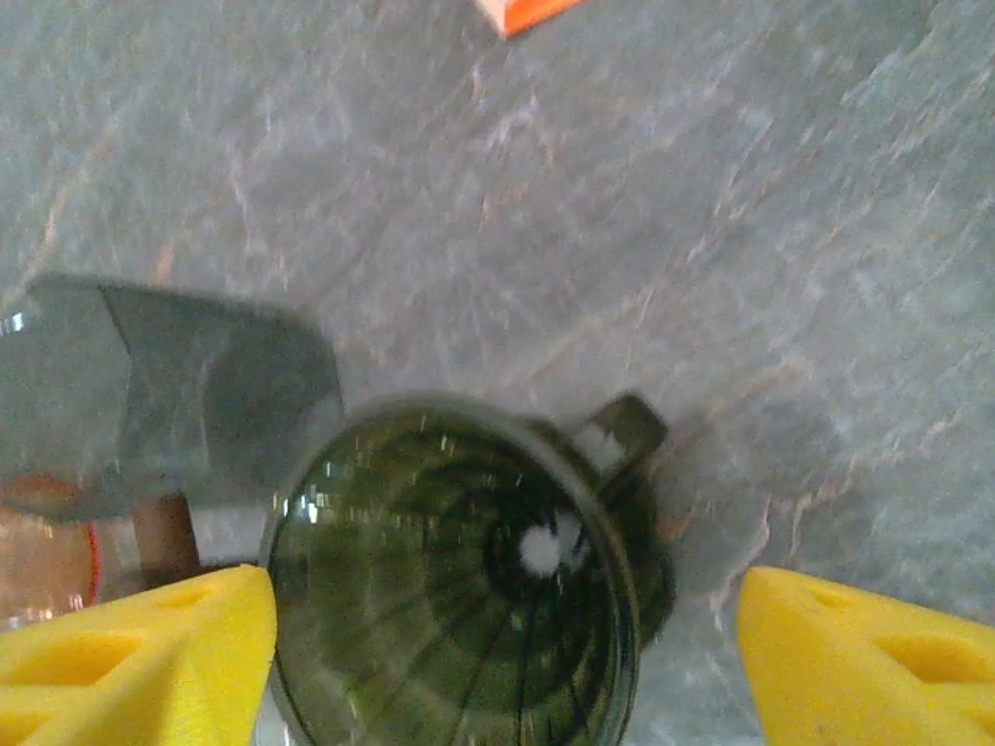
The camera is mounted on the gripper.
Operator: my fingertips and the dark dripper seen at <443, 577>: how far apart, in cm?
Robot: 11.4 centimetres
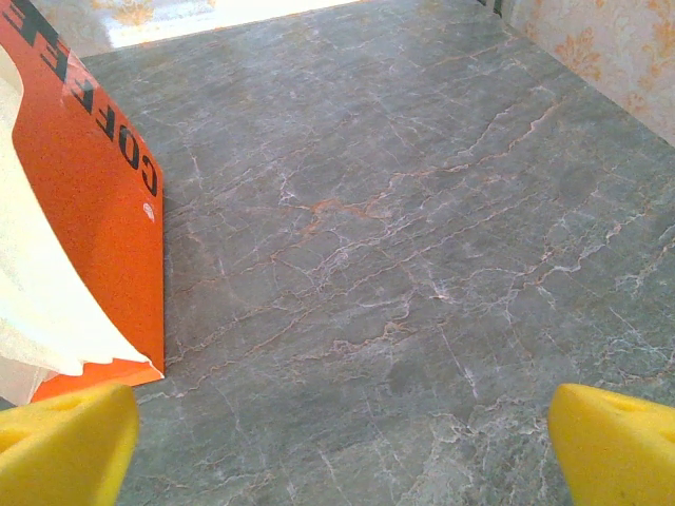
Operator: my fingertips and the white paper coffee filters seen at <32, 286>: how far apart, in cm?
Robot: 10.6 centimetres
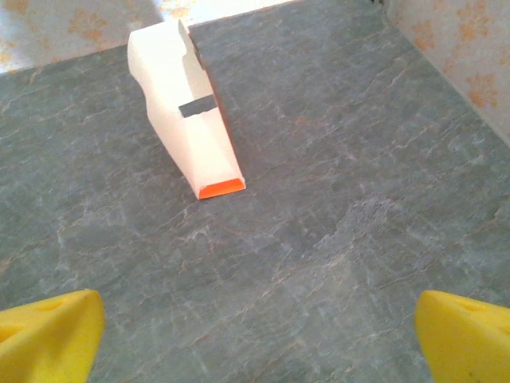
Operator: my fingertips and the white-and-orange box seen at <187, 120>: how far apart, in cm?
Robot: 22.2 centimetres
